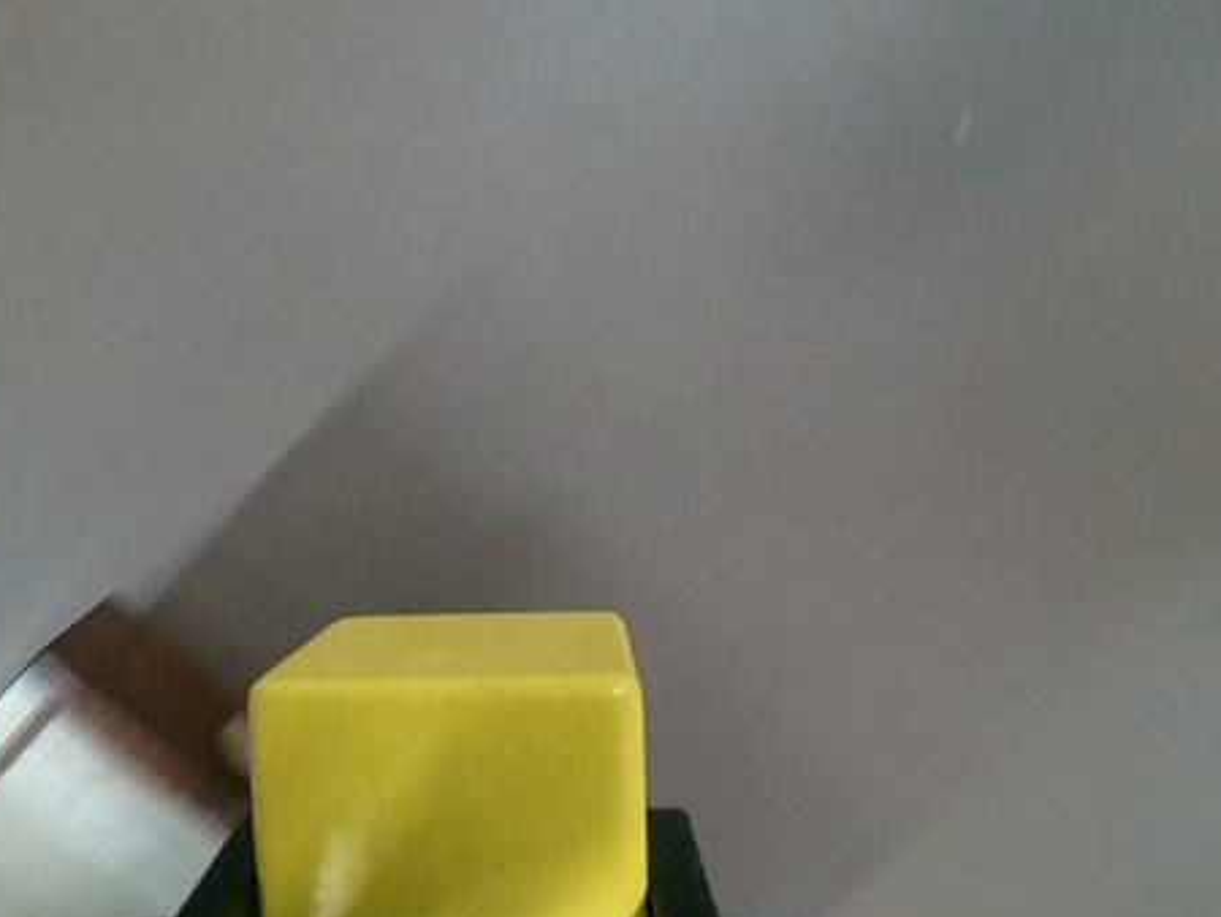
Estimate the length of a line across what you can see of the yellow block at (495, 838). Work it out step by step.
Actual size ≈ 4.9 cm
Edges: (260, 841), (645, 837)
Size in the image = √((645 − 260)² + (841 − 837)²) = 385 px
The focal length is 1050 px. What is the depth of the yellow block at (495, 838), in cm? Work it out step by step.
Distance = focal length × actual size ÷ size in the image = 1050 × 4.9 ÷ 385 = 13.4 cm
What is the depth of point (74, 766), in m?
0.369
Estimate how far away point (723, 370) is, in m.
0.480
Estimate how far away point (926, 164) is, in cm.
46.9
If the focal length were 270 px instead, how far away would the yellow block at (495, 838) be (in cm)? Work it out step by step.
Distance = focal length × actual size ÷ size in the image = 270 × 4.9 ÷ 385 = 3.4 cm
